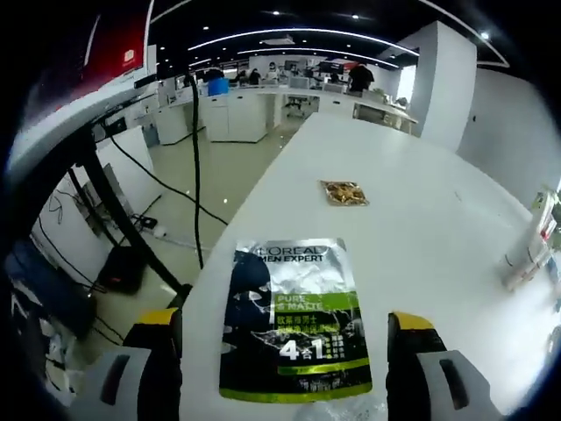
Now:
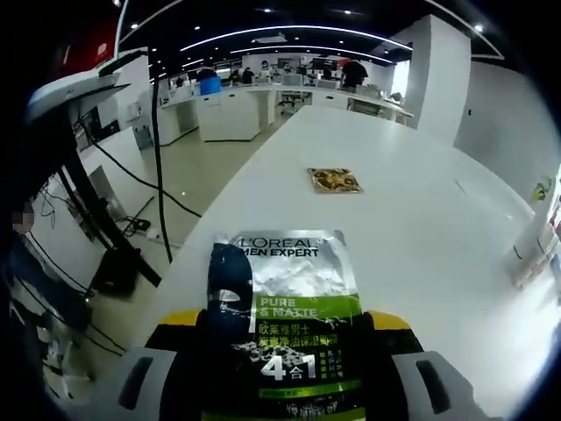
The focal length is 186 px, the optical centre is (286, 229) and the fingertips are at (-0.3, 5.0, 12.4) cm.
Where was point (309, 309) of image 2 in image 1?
[316, 303]
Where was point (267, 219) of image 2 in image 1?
[284, 229]
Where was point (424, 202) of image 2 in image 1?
[423, 213]
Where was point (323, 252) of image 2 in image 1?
[328, 257]
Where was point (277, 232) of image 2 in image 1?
[289, 242]
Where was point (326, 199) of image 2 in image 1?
[337, 211]
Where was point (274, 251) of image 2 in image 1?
[287, 257]
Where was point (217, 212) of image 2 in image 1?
[241, 222]
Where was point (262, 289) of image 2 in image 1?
[278, 289]
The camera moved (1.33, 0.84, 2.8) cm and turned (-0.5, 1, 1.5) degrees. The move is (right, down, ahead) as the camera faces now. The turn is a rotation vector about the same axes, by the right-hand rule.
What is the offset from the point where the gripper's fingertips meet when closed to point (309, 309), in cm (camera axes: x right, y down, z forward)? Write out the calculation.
Match in image 1: (316, 303)
Lens distortion: too large to triangulate
Depth by eye ≈ 12.3 cm
Right of the camera ≈ 1.6 cm
Down from the camera ≈ 5.7 cm
From the fingertips = (right, down, depth) - fingertips = (1.6, 5.7, 12.3) - (-0.3, 5.0, 12.4) = (1.9, 0.7, -0.1) cm
Between the fingers? yes
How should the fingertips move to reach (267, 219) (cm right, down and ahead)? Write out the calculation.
Match in image 1: (284, 229)
Lens distortion: small
Without the rotation = (284, 229) rotated by (0.5, -1, -1.5) degrees = (281, 227)
Disparity in x = 281 - 267 = 14 px
Pixels from centre = 281 - 286 = -5 px
Depth = (focal length · move right - pixels from centre · move ahead) / disparity = (186 · 1.33 - (-5) · 2.8) / 14 = (247.38 - (-14)) / 14 = 261.38 / 14 = 18.7 cm
Right of the camera = (x - centre x) · depth / focal length = (267 - 286) · 18.7 / 186 = -1.9 cm
Down from the camera = (y - centre y) · depth / focal length = (219 - 229) · 18.7 / 186 = -1.0 cm
From the fingertips = (right, down, depth) - fingertips = (-1.9, -1.0, 18.7) - (-0.3, 5.0, 12.4) = (-1.6, -6.0, 6.3) cm
Between the fingers? no
